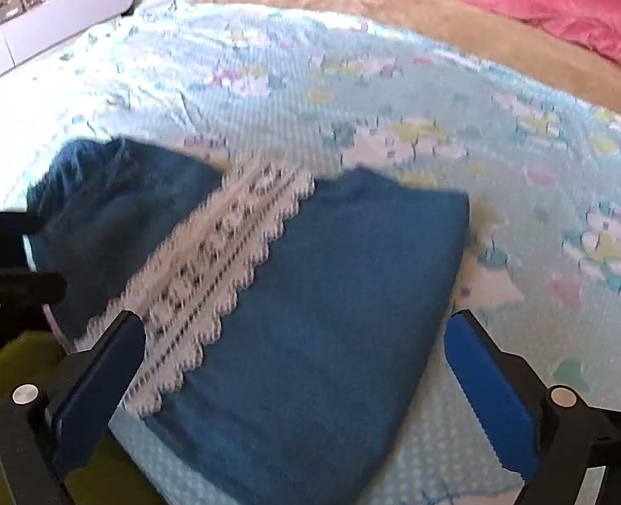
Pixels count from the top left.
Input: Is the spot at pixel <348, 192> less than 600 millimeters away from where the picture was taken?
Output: yes
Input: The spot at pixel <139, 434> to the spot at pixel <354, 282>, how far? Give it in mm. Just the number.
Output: 162
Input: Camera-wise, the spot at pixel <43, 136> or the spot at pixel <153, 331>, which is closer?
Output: spot at pixel <153, 331>
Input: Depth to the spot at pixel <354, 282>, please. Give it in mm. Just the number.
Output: 233
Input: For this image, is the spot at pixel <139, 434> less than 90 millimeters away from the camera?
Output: no
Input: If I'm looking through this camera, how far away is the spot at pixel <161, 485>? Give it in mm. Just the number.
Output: 176
